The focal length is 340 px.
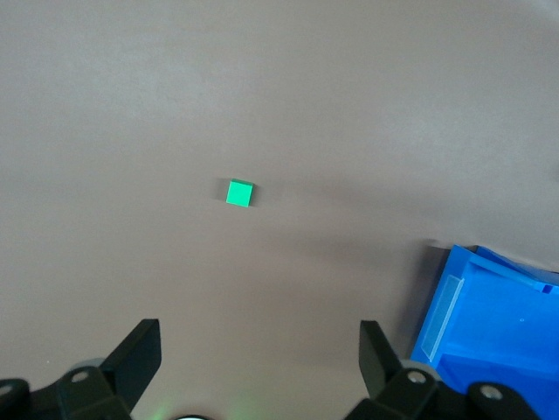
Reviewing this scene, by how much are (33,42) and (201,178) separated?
0.307m

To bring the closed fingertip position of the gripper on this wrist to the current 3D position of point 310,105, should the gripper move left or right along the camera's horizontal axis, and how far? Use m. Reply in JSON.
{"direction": "right", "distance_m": 0.056}

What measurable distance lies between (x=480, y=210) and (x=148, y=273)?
588 millimetres

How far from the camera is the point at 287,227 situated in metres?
0.577

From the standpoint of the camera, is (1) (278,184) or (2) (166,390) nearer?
(1) (278,184)

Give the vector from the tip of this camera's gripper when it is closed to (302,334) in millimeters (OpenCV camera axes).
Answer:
(49, 161, 460)

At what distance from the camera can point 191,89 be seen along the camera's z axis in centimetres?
51.8

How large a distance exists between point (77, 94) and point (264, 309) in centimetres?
46.2

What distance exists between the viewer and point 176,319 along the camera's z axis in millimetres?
606

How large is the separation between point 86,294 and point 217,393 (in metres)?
0.302

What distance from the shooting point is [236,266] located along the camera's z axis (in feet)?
1.930

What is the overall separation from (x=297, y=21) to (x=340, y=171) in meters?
0.236

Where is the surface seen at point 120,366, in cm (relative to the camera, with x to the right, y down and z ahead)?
(-5.5, 5.2, 11.5)

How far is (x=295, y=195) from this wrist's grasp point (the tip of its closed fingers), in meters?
0.413

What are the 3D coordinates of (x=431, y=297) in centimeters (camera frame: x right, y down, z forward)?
(27.5, 15.4, 62.1)

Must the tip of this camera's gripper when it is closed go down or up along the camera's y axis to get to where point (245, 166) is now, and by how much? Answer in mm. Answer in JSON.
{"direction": "up", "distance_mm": 138}

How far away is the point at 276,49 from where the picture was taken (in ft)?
1.669

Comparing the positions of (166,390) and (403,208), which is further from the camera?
(166,390)

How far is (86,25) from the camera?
489 mm

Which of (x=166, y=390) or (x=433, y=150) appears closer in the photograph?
(x=433, y=150)

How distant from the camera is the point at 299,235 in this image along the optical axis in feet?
1.907

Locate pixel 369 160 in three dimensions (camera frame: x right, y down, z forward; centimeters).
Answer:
(14.4, -8.7, 55.6)

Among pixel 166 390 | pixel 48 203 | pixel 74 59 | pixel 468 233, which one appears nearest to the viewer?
pixel 74 59

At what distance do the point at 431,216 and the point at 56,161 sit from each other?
0.625 metres

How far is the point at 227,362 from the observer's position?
24.82 inches

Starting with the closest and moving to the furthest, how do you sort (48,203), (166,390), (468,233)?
1. (48,203)
2. (468,233)
3. (166,390)

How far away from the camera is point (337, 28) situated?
1.658 ft
